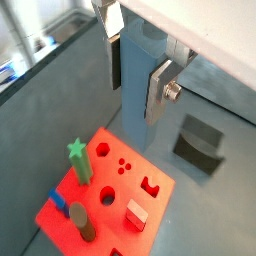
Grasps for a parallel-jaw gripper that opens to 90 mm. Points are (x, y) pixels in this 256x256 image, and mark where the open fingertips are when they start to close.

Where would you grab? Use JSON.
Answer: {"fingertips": [[119, 222], [151, 208]]}

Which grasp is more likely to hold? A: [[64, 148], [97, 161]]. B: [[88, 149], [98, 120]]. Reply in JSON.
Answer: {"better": "A", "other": "finger_hits_object"}

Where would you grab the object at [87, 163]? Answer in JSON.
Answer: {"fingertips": [[66, 165], [92, 150]]}

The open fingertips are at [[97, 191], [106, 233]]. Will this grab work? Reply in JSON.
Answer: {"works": false, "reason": "misses"}

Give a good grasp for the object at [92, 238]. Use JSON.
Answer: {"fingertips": [[70, 233], [92, 208]]}

